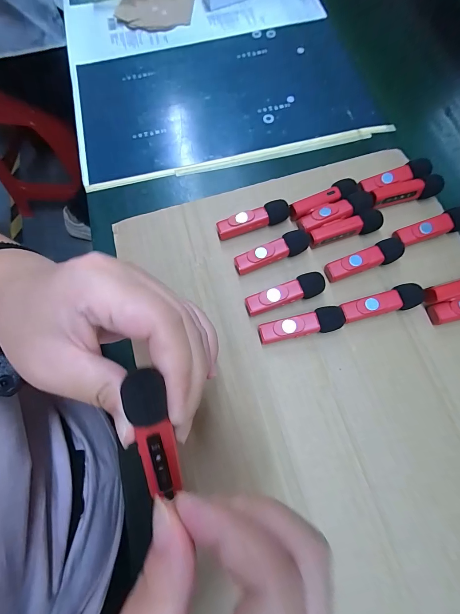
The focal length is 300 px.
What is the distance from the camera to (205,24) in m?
0.466

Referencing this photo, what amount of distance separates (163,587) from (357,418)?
0.167 metres

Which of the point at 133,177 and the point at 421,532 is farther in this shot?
the point at 133,177

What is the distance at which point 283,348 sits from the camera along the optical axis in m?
0.238

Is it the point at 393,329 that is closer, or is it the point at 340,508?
the point at 340,508

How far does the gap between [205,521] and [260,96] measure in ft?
1.559

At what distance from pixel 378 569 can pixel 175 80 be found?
0.571m

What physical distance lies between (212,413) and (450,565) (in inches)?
7.02

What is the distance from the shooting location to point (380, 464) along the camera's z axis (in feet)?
0.687

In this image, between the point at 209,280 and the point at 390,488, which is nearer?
the point at 390,488

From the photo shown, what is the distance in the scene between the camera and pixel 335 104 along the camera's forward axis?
0.398 m

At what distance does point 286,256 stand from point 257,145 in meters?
0.210

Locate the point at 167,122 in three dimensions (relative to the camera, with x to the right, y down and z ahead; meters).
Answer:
(-0.085, -0.249, 0.407)

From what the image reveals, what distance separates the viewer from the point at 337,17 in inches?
17.97

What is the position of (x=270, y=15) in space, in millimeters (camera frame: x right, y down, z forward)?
(62, -453, 469)

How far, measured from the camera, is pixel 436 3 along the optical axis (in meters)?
0.608

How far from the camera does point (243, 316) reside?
0.249m

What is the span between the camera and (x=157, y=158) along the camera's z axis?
0.390m

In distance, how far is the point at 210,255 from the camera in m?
0.271

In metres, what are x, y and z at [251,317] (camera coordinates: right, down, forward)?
(0.017, 0.009, 0.249)

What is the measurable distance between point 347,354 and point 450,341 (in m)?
0.082

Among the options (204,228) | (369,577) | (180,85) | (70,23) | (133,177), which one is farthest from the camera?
(70,23)

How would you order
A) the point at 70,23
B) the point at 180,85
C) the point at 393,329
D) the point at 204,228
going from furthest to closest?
the point at 70,23 > the point at 180,85 > the point at 204,228 > the point at 393,329
